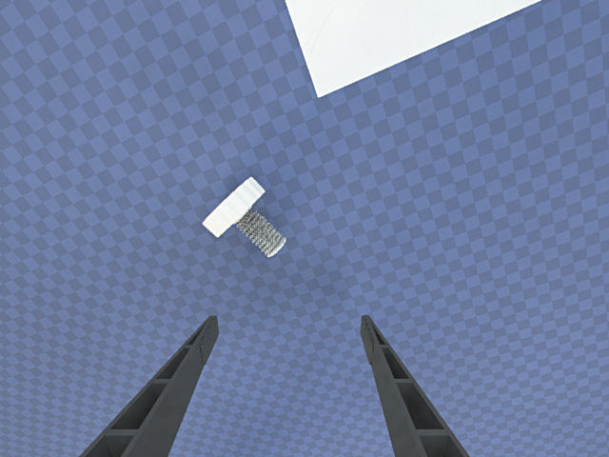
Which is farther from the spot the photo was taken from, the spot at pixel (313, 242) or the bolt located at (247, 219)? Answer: the spot at pixel (313, 242)
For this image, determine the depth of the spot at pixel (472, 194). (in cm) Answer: 16.1 cm
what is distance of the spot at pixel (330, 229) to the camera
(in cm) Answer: 17.0 cm
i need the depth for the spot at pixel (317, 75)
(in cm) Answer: 14.1 cm
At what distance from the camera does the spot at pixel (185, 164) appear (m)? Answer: 0.157 m
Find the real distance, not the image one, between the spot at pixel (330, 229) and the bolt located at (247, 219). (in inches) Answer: 2.2 in
